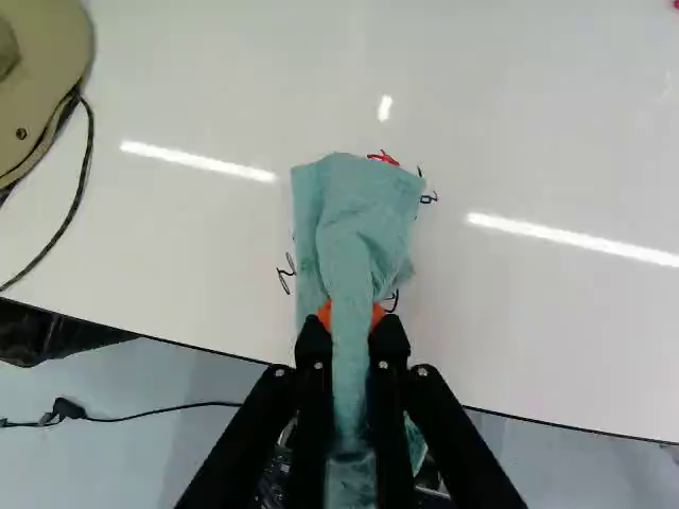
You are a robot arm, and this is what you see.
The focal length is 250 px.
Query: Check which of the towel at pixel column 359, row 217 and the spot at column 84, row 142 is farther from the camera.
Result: Comparing the towel at pixel column 359, row 217 with the spot at column 84, row 142, the object at greater depth is the spot at column 84, row 142.
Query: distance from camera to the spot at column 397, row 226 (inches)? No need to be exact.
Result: In camera coordinates, the spot at column 397, row 226 has a depth of 6 in.
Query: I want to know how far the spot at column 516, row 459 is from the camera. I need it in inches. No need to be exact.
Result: In this image, the depth of the spot at column 516, row 459 is roughly 33 in.
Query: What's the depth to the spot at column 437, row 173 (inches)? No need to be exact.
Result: From where the picture was taken, the spot at column 437, row 173 is about 10 in away.
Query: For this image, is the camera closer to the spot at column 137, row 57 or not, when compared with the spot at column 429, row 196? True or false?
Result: False.
